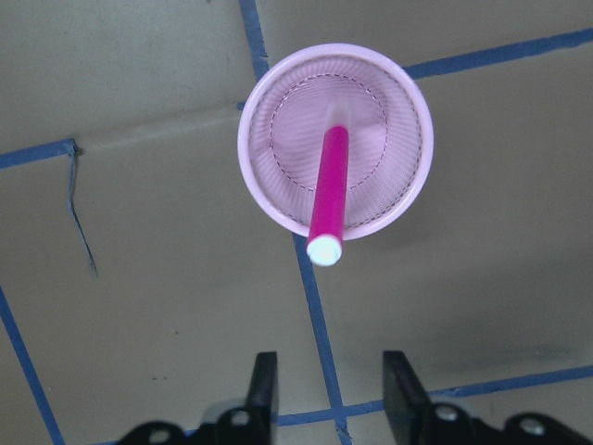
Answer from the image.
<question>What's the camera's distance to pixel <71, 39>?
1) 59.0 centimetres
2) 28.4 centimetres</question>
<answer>2) 28.4 centimetres</answer>
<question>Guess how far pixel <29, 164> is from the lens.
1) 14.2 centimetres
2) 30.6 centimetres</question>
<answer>2) 30.6 centimetres</answer>
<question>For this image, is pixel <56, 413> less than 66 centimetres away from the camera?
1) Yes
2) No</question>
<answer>1) Yes</answer>
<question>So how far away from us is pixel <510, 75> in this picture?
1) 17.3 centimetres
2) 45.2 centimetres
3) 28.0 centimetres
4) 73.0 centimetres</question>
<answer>3) 28.0 centimetres</answer>
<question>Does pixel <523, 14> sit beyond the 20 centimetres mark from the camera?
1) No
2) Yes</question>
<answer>2) Yes</answer>
